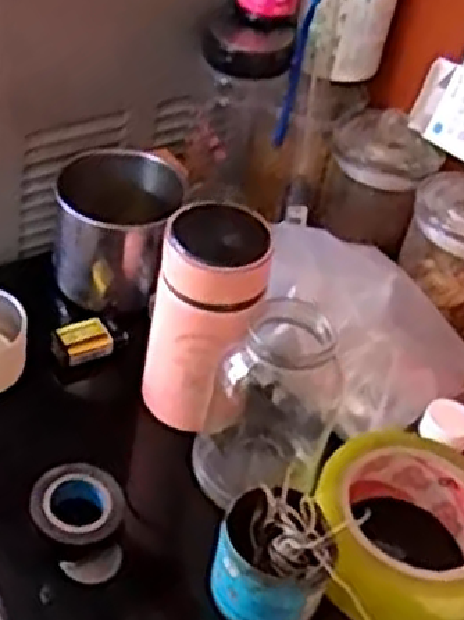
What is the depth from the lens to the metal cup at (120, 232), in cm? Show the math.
Edge pixels: (116, 148), (116, 317)
Actual span across the line of sight ~ 12.4 cm
Span in pixels = 317 - 148 = 169 px
Focal length ~ 960 px
Distance = focal length * actual span / span in pixels = 960 * 12.4 / 169 = 70.4 cm
